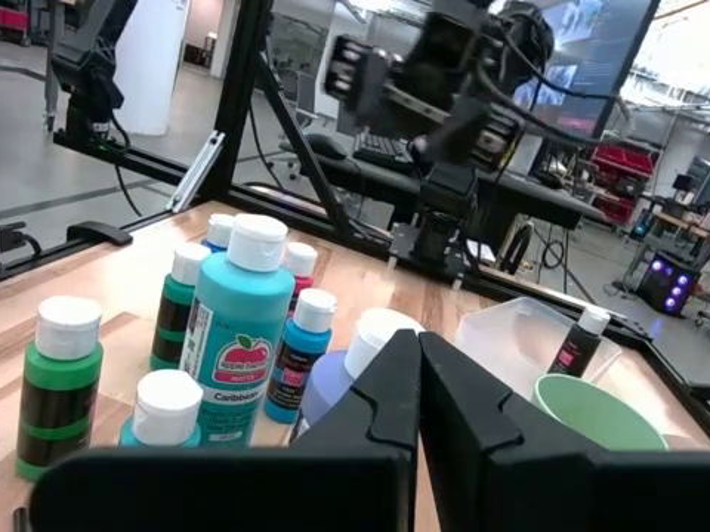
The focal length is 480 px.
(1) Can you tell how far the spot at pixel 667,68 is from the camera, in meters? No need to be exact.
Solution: 4.23 m
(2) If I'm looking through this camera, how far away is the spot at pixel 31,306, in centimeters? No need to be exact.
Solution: 40 cm
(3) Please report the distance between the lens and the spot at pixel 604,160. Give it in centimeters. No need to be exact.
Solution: 461 cm
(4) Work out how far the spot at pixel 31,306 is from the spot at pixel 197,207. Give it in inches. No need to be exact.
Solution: 14 in
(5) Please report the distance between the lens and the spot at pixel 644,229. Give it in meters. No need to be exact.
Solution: 4.52 m
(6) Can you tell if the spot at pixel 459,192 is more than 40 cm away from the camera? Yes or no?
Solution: yes
